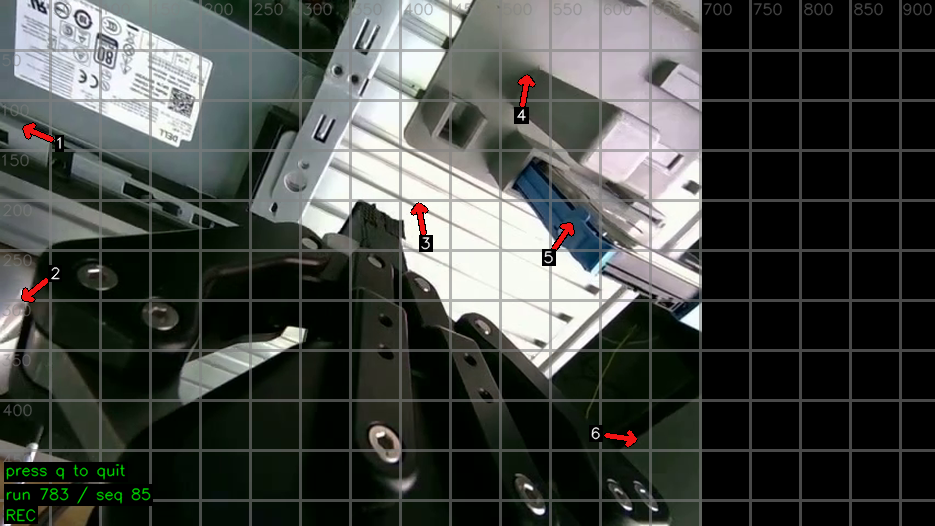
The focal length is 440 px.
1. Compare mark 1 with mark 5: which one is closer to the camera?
mark 1
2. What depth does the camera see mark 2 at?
~41.1 centimetres
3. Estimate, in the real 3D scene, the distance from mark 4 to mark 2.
~48.2 centimetres
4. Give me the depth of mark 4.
~31.5 centimetres
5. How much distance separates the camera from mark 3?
~37.9 centimetres
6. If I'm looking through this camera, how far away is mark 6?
~170.7 centimetres
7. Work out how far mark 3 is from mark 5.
~15.5 centimetres
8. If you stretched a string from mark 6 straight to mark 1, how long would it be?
~212.9 centimetres
